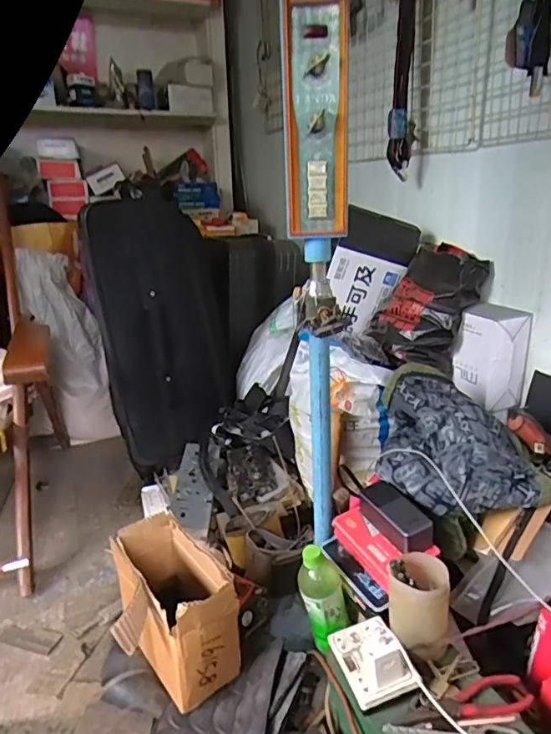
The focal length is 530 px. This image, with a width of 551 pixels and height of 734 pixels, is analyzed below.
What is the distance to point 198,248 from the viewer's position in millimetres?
1214

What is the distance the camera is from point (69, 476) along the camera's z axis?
1.402m

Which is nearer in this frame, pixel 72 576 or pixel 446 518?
pixel 446 518

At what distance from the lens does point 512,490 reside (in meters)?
0.772

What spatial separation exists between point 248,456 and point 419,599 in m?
0.596

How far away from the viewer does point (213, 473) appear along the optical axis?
115.6 cm

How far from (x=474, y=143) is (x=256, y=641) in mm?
898

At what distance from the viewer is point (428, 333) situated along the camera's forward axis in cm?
102.0

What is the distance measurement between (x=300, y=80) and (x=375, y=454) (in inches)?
26.10

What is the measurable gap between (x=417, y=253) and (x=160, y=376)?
636 millimetres

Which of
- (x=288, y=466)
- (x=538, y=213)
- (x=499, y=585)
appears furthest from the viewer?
(x=288, y=466)

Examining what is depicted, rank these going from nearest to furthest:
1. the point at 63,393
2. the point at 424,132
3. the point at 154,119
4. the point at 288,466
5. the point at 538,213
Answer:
the point at 538,213 < the point at 424,132 < the point at 288,466 < the point at 63,393 < the point at 154,119

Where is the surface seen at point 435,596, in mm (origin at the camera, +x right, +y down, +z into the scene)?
(201, 289, 649)

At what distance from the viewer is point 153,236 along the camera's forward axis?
114.7cm

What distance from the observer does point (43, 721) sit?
77.2 centimetres

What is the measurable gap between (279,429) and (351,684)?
0.595 metres

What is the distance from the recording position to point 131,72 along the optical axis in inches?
59.56

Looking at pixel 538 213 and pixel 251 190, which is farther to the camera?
pixel 251 190

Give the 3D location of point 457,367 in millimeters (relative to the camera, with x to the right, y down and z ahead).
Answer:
(360, 1, 1029)

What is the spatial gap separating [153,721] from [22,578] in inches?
16.68

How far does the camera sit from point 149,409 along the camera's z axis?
124.4 cm

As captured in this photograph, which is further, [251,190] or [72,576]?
[251,190]

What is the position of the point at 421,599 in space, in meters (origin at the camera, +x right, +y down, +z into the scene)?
(0.183, 0.292, 0.648)
